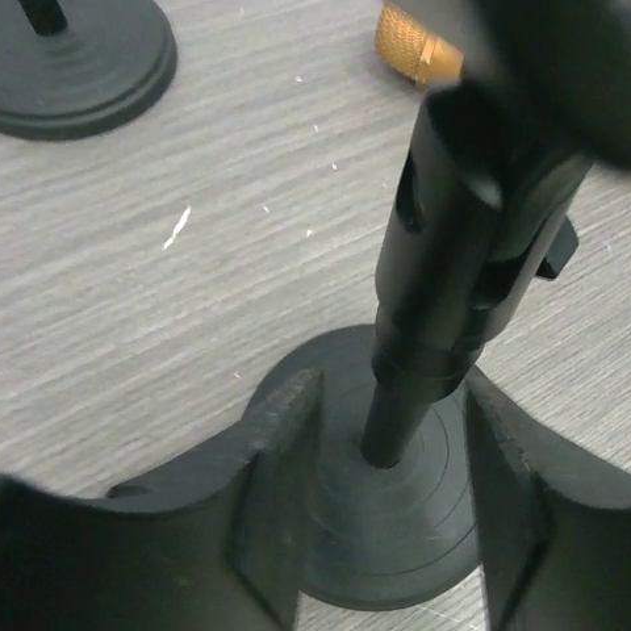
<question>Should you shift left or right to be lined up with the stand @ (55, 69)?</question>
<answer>Confirmed: left.</answer>
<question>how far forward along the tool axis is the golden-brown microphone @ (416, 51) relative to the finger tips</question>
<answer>Around 20.8 centimetres to go.</answer>
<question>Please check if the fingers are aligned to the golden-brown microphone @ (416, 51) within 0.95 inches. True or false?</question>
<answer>true</answer>
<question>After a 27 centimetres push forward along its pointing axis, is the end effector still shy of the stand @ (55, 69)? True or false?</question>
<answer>false</answer>
